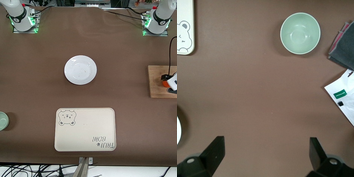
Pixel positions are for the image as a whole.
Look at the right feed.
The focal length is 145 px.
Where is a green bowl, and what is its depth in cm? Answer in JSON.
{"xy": [300, 33], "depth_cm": 47.7}
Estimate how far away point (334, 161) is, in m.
0.103
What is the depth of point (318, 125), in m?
0.543
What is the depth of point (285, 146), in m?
0.560
